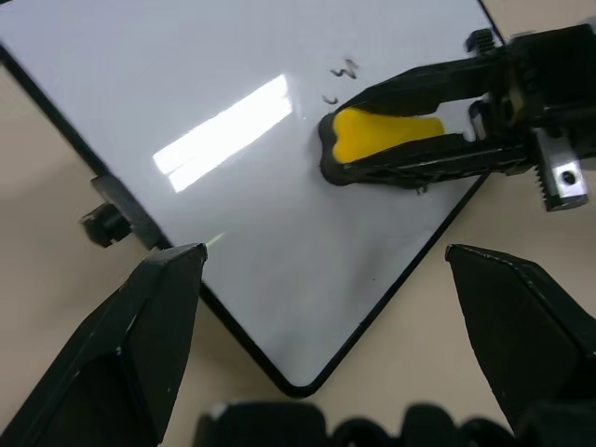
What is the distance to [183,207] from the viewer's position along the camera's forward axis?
0.127 metres

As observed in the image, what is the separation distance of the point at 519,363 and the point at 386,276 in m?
0.095

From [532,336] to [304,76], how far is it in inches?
5.17

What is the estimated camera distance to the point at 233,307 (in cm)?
13.1

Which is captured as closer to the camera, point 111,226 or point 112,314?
point 112,314

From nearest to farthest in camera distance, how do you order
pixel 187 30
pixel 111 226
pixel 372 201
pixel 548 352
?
pixel 548 352, pixel 111 226, pixel 187 30, pixel 372 201

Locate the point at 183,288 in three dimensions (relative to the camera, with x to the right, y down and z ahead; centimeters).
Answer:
(-2.7, 1.5, 8.8)

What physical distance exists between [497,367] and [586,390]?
2.2cm

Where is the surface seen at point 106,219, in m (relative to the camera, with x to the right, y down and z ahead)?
(-0.058, -0.002, 0.111)

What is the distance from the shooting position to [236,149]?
13.9 centimetres

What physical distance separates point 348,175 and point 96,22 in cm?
10.4

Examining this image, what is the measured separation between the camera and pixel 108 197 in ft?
0.370

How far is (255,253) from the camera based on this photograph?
13.8 centimetres

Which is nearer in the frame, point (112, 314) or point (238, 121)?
point (112, 314)

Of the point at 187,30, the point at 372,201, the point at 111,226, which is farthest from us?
the point at 372,201

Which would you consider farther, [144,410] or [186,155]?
[186,155]

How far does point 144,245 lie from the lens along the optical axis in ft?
0.380

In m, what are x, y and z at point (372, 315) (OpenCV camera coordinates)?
(0.033, 0.039, 0.160)

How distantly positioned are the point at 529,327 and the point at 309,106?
4.73 inches

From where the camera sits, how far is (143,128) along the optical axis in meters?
0.124

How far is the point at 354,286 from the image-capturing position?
15.8 cm

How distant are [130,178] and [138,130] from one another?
0.017 m

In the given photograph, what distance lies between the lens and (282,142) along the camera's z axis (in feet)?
0.490
